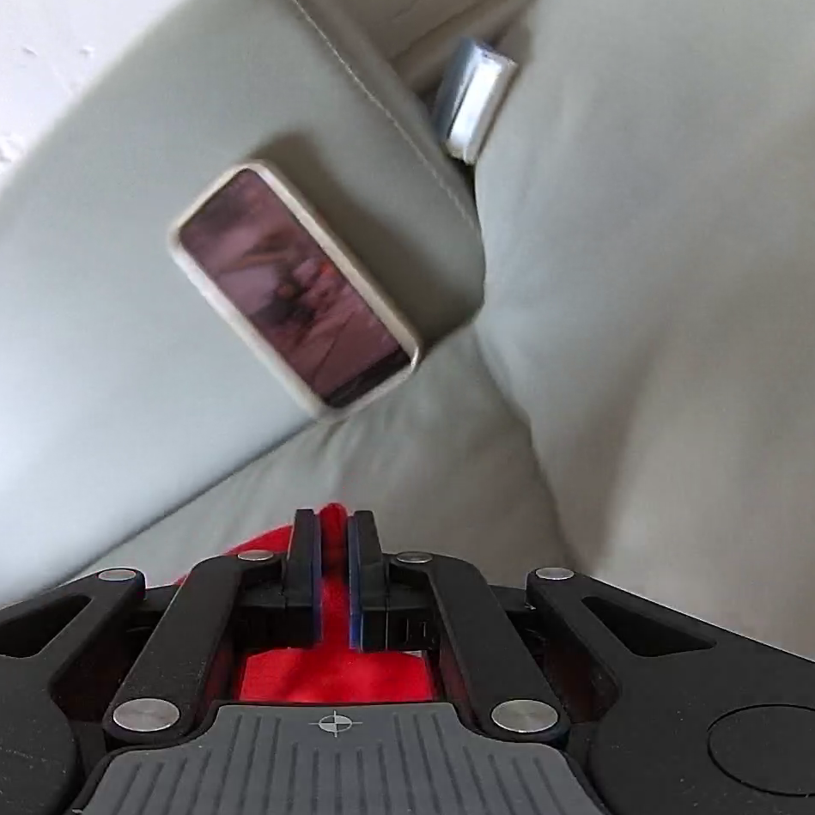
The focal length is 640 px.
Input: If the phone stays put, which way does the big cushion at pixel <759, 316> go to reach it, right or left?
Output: left
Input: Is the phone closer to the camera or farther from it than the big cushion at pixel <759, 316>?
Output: farther
